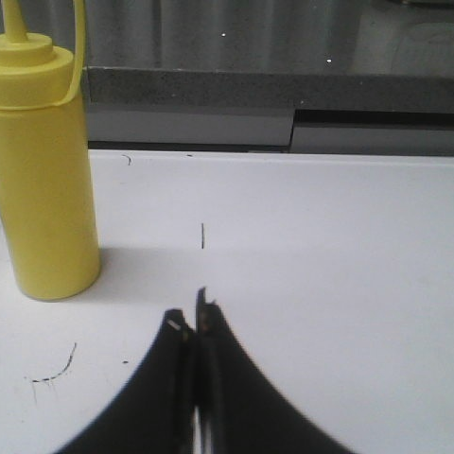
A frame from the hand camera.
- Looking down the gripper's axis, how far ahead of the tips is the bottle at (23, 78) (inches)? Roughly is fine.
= 6
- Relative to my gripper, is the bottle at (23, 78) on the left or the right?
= left
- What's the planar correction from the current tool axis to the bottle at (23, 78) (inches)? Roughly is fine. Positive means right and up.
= (-3, 2)
